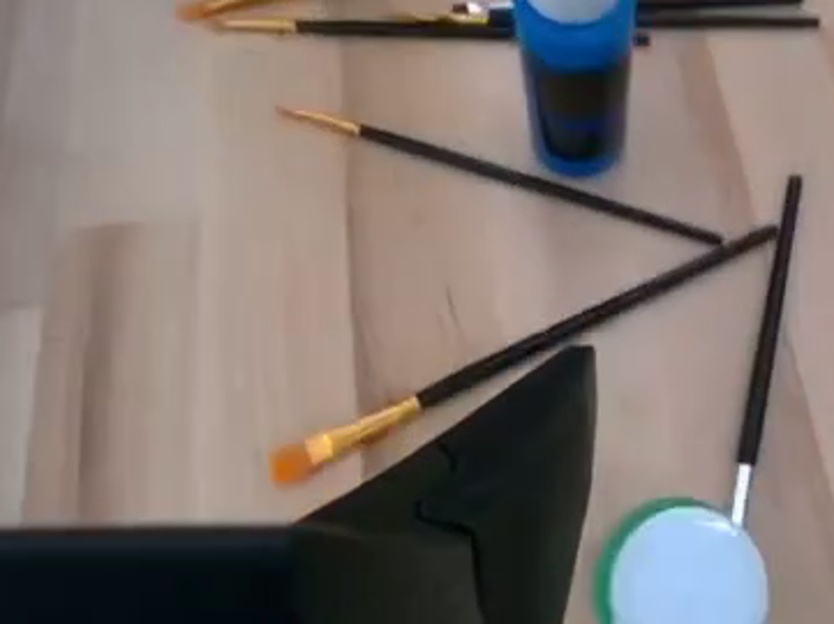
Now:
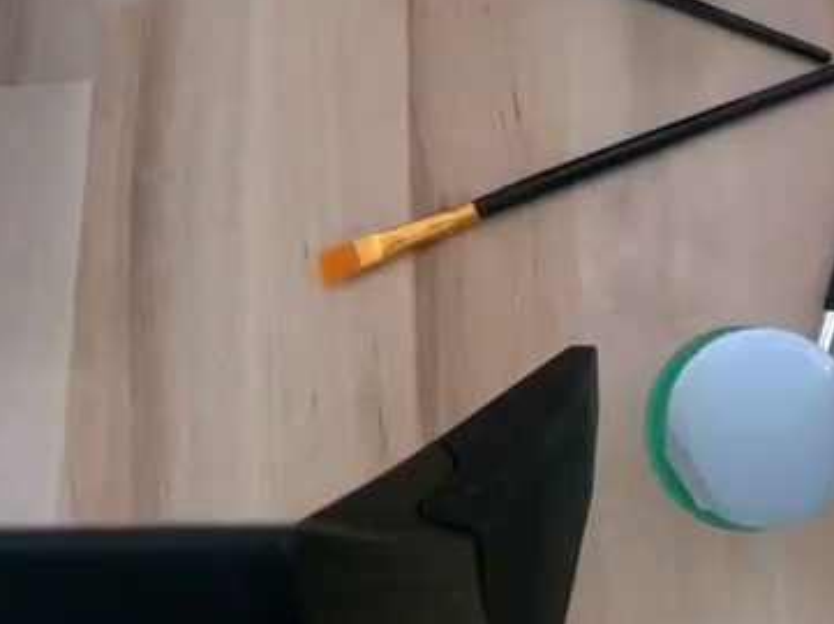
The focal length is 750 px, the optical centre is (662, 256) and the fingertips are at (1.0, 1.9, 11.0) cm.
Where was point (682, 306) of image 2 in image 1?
[613, 474]
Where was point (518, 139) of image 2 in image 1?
[453, 333]
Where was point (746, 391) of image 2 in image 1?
[677, 567]
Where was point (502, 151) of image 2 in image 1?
[439, 345]
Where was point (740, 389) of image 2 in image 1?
[671, 566]
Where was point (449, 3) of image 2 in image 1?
[384, 214]
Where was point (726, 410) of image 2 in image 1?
[662, 583]
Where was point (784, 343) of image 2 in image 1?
[704, 519]
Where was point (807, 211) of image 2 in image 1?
[714, 374]
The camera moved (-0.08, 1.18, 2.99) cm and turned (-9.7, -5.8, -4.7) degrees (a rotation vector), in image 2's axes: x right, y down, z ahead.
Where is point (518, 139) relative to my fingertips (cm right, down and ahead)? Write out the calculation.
Same point in image 1: (453, 333)
Lens distortion: small
Without the rotation = (453, 333) rotated by (9.7, 5.8, 4.7) degrees = (533, 192)
Disparity in y = 192 - 139 = 53 px
Pixels from centre = 192 - 256 = -64 px
Depth = (focal length * move down - pixels from centre * move ahead) / disparity = (750 * 1.18 - (-64) * 2.99) / 53 = (885 - (-191.36)) / 53 = 1076.36 / 53 = 20.3 cm
Right of the camera = (x - centre x) * depth / focal length = (518 - 662) * 20.3 / 750 = -3.9 cm
Down from the camera = (y - centre y) * depth / focal length = (139 - 256) * 20.3 / 750 = -3.2 cm
Offset = (right, down, depth) - fingertips = (-3.9, -3.2, 20.3) - (1.0, 1.9, 11.0) = (-4.9, -5.1, 9.3) cm
Would closing now pinch that exact spot? no
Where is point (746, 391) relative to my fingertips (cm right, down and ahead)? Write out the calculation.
Same point in image 1: (677, 567)
Lens distortion: small
Without the rotation = (677, 567) rotated by (9.7, 5.8, 4.7) degrees = (731, 431)
Disparity in y = 431 - 391 = 40 px
Pixels from centre = 431 - 256 = 175 px
Depth = (focal length * move down - pixels from centre * move ahead) / disparity = (750 * 1.18 - 175 * 2.99) / 40 = (885 - 523.25) / 40 = 361.75 / 40 = 9.0 cm
Right of the camera = (x - centre x) * depth / focal length = (746 - 662) * 9.0 / 750 = 1.0 cm
Down from the camera = (y - centre y) * depth / focal length = (391 - 256) * 9.0 / 750 = 1.6 cm
Offset = (right, down, depth) - fingertips = (1.0, 1.6, 9.0) - (1.0, 1.9, 11.0) = (0.0, -0.3, -2.0) cm
Would closing now pinch that exact spot? yes
